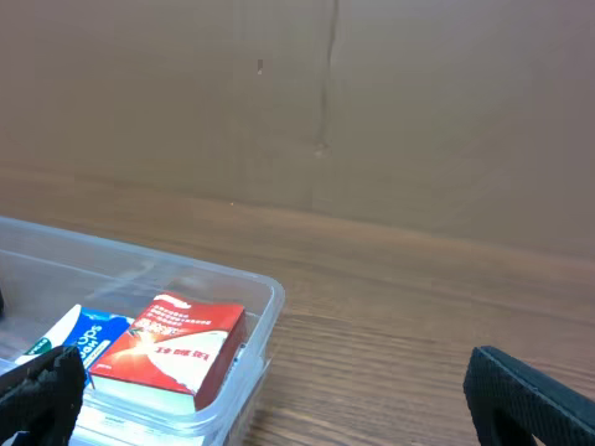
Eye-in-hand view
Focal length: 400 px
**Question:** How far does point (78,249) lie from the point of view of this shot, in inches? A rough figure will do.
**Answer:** Roughly 13 inches

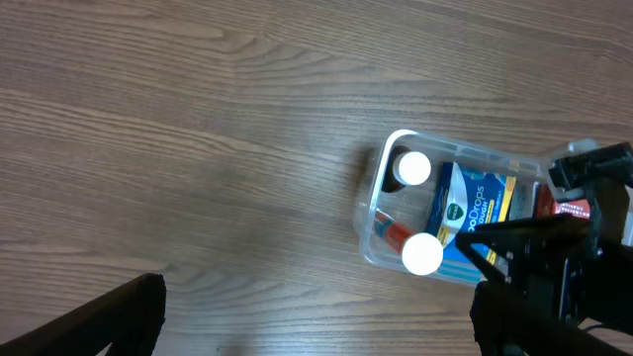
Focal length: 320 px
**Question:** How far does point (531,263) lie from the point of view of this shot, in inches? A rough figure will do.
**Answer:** Roughly 9 inches

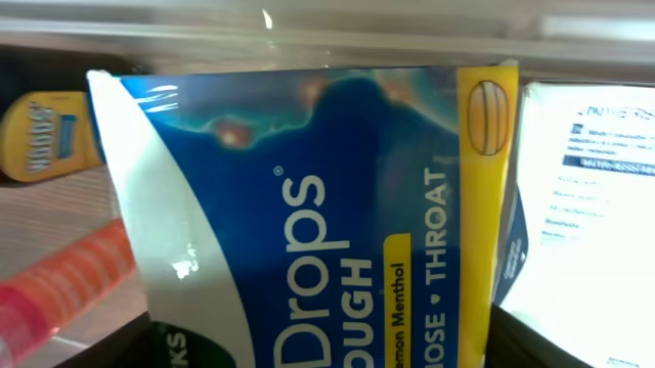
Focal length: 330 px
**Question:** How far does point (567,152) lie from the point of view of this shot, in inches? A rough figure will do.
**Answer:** Roughly 5 inches

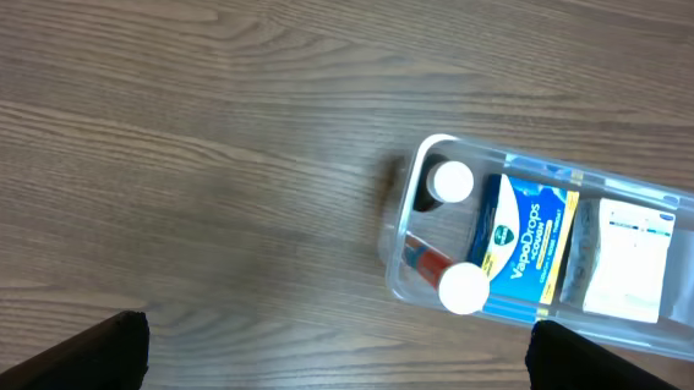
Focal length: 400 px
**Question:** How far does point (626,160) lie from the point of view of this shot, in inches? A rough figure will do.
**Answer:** Roughly 17 inches

